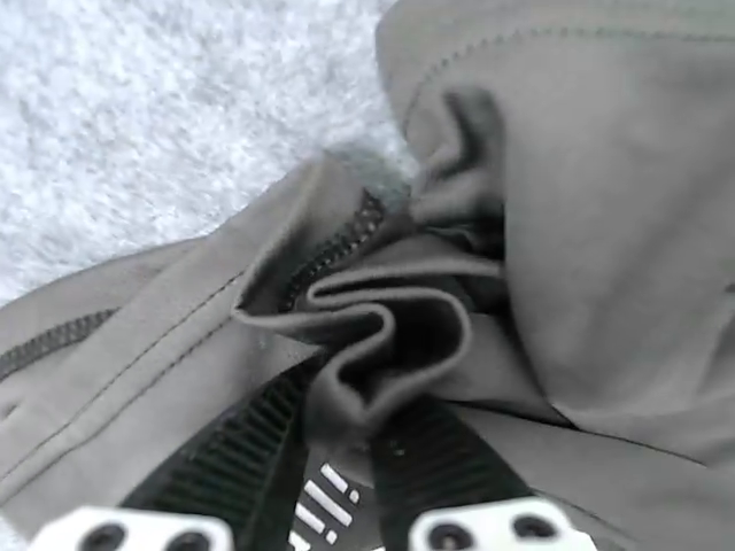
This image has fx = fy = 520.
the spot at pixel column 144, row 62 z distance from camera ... 10.3 cm
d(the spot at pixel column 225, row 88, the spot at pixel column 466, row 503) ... 9.1 cm
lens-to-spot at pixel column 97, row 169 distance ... 11.7 cm
